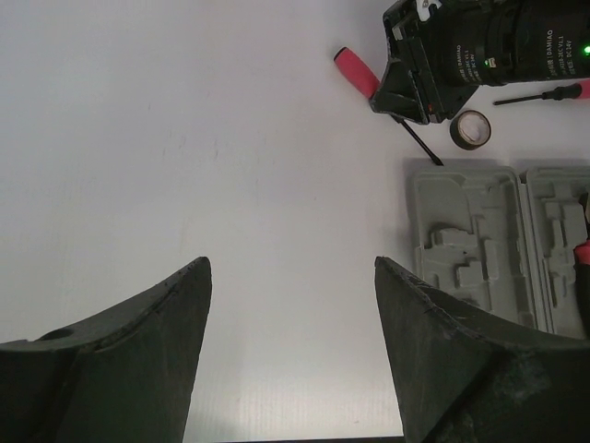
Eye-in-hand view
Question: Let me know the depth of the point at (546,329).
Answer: 35.7 cm

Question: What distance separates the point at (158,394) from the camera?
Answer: 9.3 cm

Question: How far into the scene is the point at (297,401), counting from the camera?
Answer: 32.8 cm

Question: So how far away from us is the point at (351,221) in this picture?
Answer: 36.1 cm

